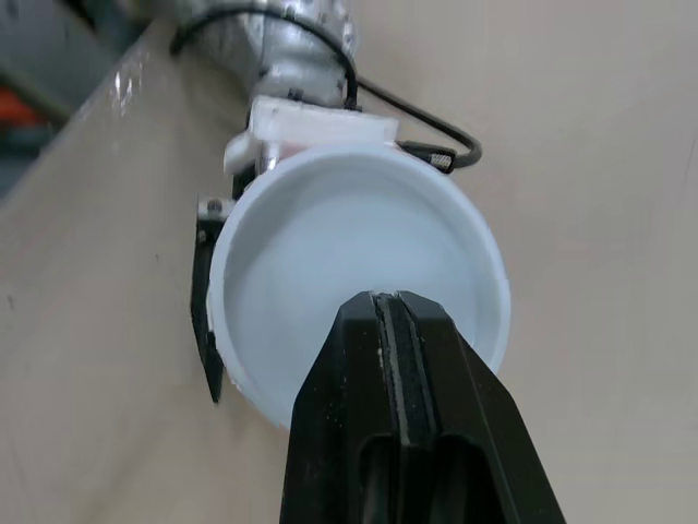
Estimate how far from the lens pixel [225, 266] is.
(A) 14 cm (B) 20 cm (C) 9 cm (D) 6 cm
C
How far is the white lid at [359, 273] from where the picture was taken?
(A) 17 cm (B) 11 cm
B
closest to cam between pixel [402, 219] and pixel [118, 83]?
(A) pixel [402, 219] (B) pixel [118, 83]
A
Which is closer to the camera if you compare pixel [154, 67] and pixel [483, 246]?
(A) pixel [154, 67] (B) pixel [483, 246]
B
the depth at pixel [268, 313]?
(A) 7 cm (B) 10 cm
B
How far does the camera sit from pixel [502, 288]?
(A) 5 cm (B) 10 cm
B
